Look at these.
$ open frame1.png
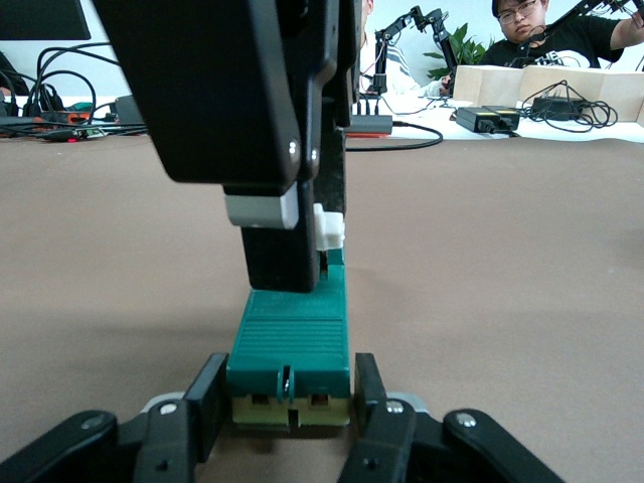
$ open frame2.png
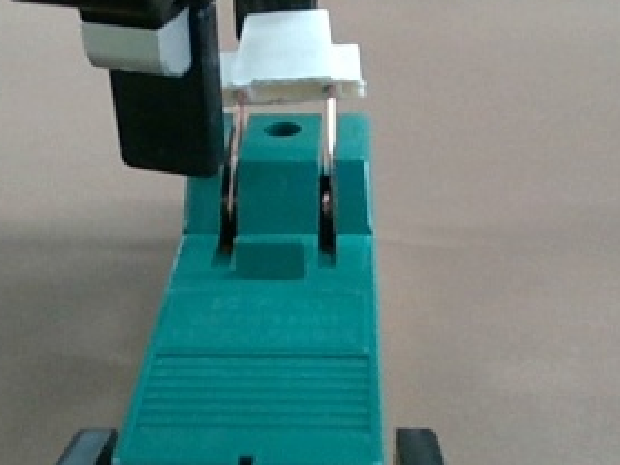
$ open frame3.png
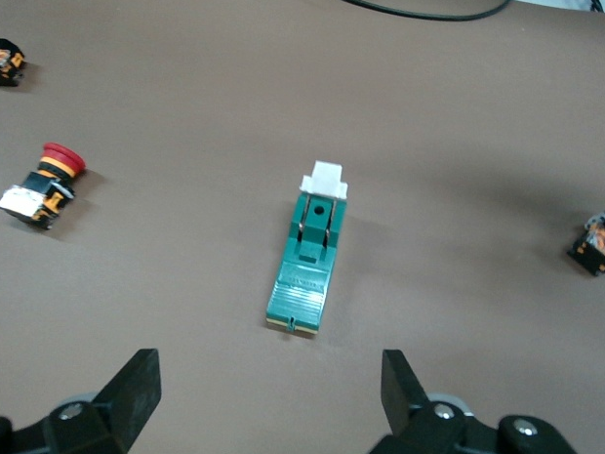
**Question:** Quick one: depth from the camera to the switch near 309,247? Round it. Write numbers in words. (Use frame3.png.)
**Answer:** Thirty-two centimetres

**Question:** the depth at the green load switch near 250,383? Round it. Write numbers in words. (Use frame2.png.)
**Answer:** Fifteen centimetres

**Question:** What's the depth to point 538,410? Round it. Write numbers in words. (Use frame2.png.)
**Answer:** Nineteen centimetres

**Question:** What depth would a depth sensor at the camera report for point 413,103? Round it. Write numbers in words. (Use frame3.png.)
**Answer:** Forty-three centimetres

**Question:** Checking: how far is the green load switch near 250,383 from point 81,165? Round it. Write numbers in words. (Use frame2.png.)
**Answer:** Seventeen centimetres

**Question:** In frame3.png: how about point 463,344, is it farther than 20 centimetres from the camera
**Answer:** Yes

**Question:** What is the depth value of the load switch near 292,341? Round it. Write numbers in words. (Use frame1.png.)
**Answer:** Fourteen centimetres

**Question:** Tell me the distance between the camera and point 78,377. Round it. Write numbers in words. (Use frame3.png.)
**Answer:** Thirty centimetres

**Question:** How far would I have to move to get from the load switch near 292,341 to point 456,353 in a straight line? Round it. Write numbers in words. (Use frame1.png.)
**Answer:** Eight centimetres

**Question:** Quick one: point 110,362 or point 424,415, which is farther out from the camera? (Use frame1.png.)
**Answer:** Point 110,362

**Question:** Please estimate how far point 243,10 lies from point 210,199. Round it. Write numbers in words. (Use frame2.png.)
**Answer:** Seven centimetres

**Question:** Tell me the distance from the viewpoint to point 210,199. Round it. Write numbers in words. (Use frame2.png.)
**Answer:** Nineteen centimetres

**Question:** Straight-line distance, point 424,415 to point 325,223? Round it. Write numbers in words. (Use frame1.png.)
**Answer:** Nine centimetres

